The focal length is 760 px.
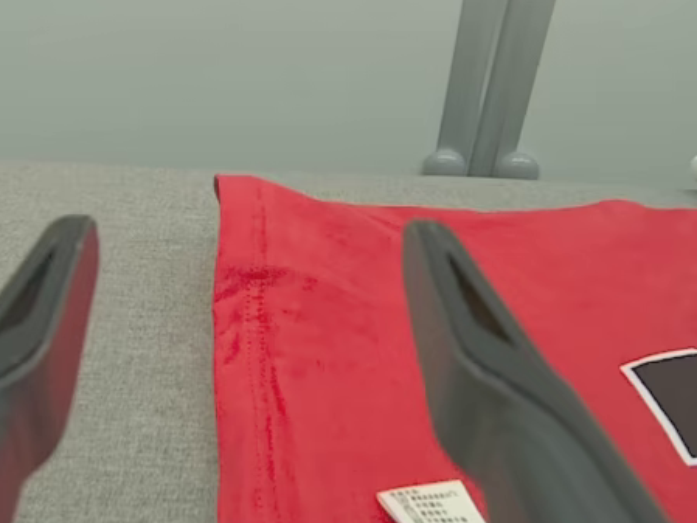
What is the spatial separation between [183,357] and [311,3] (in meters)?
0.442

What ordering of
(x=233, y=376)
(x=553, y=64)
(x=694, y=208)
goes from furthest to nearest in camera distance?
(x=553, y=64), (x=694, y=208), (x=233, y=376)

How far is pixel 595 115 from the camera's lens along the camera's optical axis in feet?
2.336

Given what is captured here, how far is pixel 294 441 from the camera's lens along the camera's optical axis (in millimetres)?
222

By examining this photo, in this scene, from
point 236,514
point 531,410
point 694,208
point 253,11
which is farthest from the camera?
point 253,11

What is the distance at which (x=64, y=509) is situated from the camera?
204 mm

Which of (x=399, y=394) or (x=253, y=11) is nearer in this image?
(x=399, y=394)

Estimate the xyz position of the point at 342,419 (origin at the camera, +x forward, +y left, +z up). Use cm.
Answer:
(23.7, 0.3, -4.8)

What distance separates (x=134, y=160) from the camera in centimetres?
69.2

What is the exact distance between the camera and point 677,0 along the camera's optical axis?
0.655m

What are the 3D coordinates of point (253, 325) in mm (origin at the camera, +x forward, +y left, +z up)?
(253, 32, -21)

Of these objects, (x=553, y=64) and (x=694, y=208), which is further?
(x=553, y=64)

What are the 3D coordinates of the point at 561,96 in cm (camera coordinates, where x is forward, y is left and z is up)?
(69.8, -18.6, 14.7)

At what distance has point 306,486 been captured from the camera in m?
0.212

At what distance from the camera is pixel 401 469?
22.8 centimetres

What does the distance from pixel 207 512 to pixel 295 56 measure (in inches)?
19.72

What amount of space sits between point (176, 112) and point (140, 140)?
4.5 centimetres

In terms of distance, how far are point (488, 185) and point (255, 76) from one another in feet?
1.025

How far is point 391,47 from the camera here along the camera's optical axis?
2.141 ft

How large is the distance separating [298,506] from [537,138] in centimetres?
57.5

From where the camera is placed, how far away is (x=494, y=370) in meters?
0.084

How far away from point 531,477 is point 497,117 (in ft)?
2.151

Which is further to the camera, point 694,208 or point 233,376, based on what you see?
point 694,208
